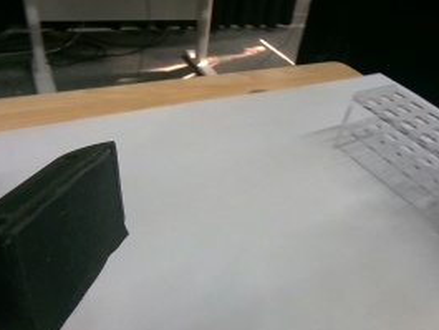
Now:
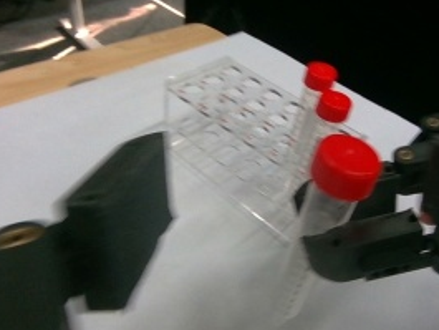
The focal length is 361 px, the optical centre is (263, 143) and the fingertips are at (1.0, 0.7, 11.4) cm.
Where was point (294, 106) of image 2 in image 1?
out of view
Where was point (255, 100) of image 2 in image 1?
[421, 118]
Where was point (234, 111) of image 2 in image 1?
[406, 123]
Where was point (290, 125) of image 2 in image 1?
out of view
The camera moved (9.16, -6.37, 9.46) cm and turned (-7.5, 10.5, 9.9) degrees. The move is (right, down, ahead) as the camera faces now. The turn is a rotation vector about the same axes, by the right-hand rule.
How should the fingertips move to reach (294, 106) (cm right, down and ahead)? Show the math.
Same point in image 1: out of view, so can't triangulate
Depth ~ 30.9 cm
Right of the camera = (x - centre x) * depth / focal length = (294 - 263) * 30.9 / 361 = 2.7 cm
Down from the camera = (y - centre y) * depth / focal length = (106 - 143) * 30.9 / 361 = -3.2 cm
Offset = (right, down, depth) - fingertips = (2.7, -3.2, 30.9) - (1.0, 0.7, 11.4) = (1.7, -3.9, 19.5) cm
Between the fingers? no
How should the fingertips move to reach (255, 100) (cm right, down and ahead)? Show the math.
Same point in image 1: (421, 118)
Lens distortion: small
Corrected for the turn = (421, 118) rotated by (7.5, -10.5, -9.9) degrees = (340, 52)
Disparity in x = 340 - 255 = 85 px
Pixels from centre = 340 - 263 = 77 px
Depth = (focal length * move right - pixels from centre * move ahead) / disparity = (361 * 9.16 - 77 * 9.46) / 85 = (3306.76 - 728.42) / 85 = 2578.34 / 85 = 30.3 cm
Right of the camera = (x - centre x) * depth / focal length = (255 - 263) * 30.3 / 361 = -0.7 cm
Down from the camera = (y - centre y) * depth / focal length = (100 - 143) * 30.3 / 361 = -3.6 cm
Offset = (right, down, depth) - fingertips = (-0.7, -3.6, 30.3) - (1.0, 0.7, 11.4) = (-1.7, -4.3, 18.9) cm
Between the fingers? no
